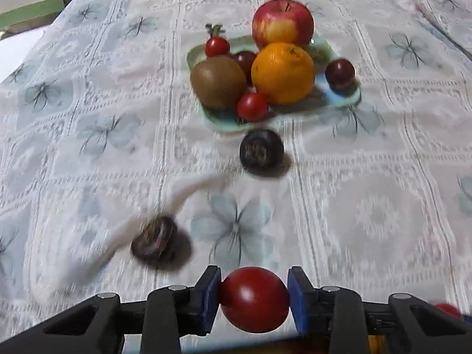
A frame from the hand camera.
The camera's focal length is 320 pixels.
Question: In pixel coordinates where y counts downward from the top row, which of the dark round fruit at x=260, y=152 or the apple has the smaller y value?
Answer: the apple

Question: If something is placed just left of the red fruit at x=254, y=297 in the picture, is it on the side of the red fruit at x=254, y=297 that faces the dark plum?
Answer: no

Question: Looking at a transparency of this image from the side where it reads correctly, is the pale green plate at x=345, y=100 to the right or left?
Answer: right

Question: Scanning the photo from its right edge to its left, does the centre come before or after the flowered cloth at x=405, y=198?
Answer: after

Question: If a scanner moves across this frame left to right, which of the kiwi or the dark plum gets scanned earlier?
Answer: the kiwi

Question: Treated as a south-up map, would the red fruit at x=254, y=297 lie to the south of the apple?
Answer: no

